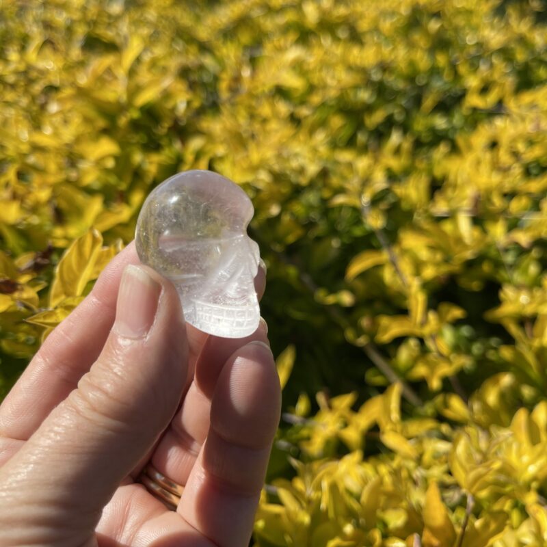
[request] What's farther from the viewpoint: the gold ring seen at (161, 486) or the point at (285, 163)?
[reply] point at (285, 163)
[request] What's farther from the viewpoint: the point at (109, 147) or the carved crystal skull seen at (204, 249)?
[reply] point at (109, 147)
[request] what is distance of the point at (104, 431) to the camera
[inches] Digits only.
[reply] 5
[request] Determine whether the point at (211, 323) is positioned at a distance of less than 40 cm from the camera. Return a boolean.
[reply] true
